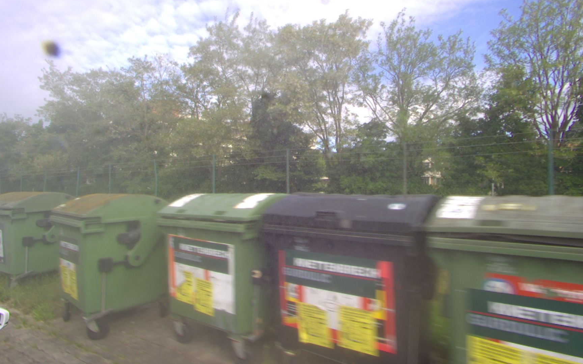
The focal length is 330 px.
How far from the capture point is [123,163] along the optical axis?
35.1 metres

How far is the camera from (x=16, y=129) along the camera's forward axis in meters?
52.4

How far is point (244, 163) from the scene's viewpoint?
23819mm

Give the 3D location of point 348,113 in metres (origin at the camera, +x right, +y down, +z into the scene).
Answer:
(3.85, -4.39, 22.07)

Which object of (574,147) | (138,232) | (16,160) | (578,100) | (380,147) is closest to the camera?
(138,232)

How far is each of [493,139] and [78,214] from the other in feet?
82.9

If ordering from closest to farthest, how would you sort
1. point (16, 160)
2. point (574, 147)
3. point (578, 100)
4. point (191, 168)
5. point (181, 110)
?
point (574, 147) → point (578, 100) → point (181, 110) → point (191, 168) → point (16, 160)

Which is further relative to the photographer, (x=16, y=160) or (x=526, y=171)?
(x=16, y=160)

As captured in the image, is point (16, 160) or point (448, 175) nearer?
point (448, 175)

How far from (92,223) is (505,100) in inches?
694

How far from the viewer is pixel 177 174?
106ft

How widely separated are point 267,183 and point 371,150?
8889 millimetres

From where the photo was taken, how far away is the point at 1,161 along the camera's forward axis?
1915 inches

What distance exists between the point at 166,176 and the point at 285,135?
15277mm

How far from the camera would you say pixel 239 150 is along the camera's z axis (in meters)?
21.7

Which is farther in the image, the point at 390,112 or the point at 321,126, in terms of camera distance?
the point at 321,126

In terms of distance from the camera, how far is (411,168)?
806 inches

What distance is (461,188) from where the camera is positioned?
19.6 meters

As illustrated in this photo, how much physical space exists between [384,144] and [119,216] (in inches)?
744

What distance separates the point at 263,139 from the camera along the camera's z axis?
24.2m

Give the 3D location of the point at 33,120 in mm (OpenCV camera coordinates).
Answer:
(-42523, -9791, 56272)

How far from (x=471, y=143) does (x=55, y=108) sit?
38.7 meters

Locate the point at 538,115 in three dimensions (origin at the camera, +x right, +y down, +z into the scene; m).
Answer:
(11.79, -3.03, 15.41)
